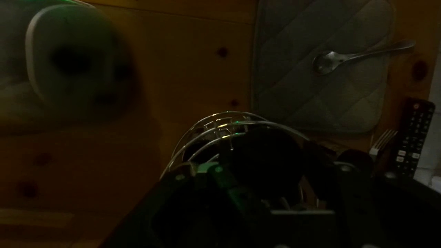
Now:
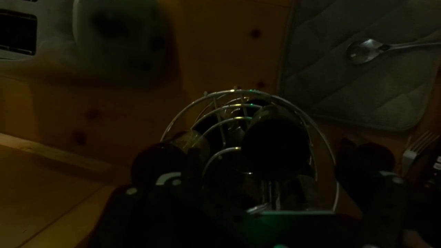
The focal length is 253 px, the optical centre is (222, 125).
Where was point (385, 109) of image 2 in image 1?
[350, 113]
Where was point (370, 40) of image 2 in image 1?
[332, 52]
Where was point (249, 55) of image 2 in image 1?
[219, 75]
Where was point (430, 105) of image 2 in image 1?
[384, 106]
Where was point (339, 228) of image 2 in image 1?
on the gripper
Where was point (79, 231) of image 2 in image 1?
out of view
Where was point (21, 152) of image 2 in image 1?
out of view
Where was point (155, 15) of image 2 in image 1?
[115, 41]
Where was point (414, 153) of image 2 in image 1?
[377, 150]
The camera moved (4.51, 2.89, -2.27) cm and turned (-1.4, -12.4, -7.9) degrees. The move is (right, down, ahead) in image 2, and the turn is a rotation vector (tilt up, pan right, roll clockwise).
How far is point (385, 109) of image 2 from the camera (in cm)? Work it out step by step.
In image 1: (350, 113)
Lens distortion: small
Corrected for the turn = (350, 113) rotated by (1.4, 12.4, 7.9) degrees = (430, 129)
Disparity in x = 430 - 385 = 45 px
Pixels from centre = 430 - 222 = 208 px
Depth = (focal length × move right - pixels from centre × move ahead) / disparity = (253 × 4.51 - 208 × (-2.27)) / 45 = (1141.03 - (-472.16)) / 45 = 1613.19 / 45 = 35.8 cm
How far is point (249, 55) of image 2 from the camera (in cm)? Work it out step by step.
In image 1: (219, 75)
Lens distortion: small
Corrected for the turn = (219, 75) rotated by (1.4, 12.4, 7.9) degrees = (282, 71)
Disparity in x = 282 - 249 = 33 px
Pixels from centre = 282 - 222 = 60 px
Depth = (focal length × move right - pixels from centre × move ahead) / disparity = (253 × 4.51 - 60 × (-2.27)) / 33 = (1141.03 - (-136.2)) / 33 = 1277.23 / 33 = 38.7 cm
